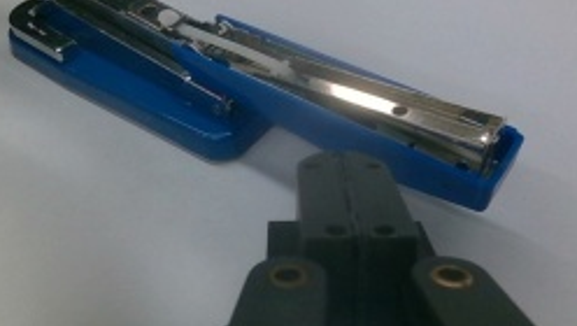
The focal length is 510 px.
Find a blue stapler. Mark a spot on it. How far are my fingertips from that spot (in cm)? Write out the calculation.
Where the fingertips would meet: pixel (332, 191), depth ≈ 11.2 cm
Blue stapler: pixel (208, 80), depth ≈ 17.4 cm
Ahead = object depth - fingertip depth = 17.4 - 11.2 = 6.2 cm
Right of the fingertips ≈ -3.8 cm
Down from the fingertips ≈ -3.5 cm
Straight-line distance = √(ahead² + right² + down²) = √(6.2² + (-3.8)² + (-3.5)²) = 8.1 cm
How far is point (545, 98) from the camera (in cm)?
19.6
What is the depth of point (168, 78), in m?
0.18
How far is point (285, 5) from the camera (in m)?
0.25
